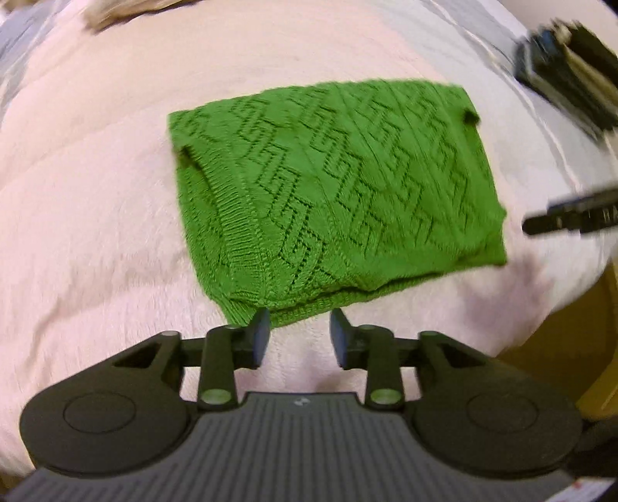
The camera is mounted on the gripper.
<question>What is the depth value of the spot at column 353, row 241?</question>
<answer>approximately 0.263 metres</answer>
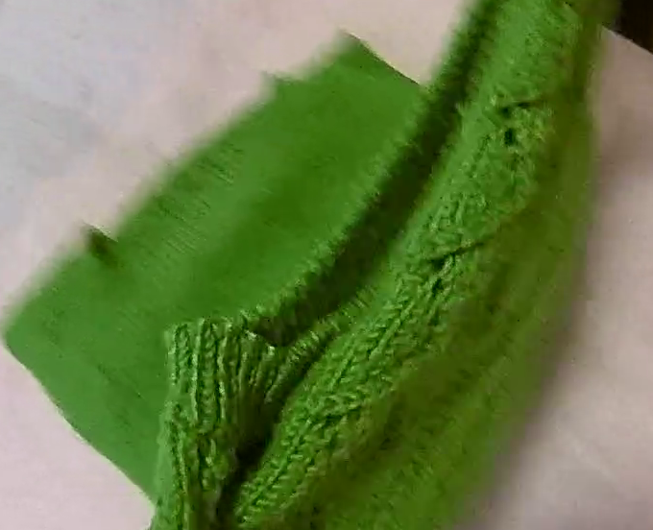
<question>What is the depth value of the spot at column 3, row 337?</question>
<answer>approximately 0.359 metres</answer>
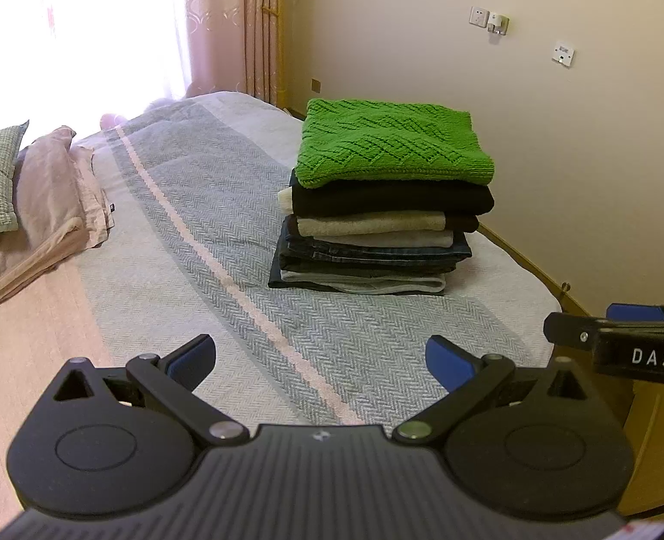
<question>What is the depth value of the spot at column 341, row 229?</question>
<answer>approximately 0.455 metres</answer>
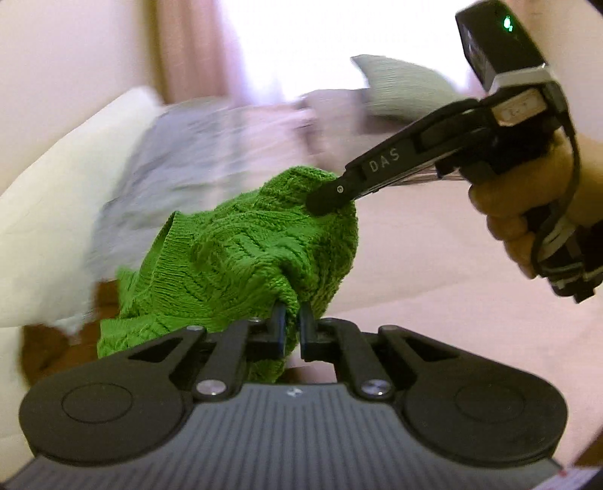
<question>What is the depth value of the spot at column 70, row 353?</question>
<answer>approximately 0.335 metres</answer>
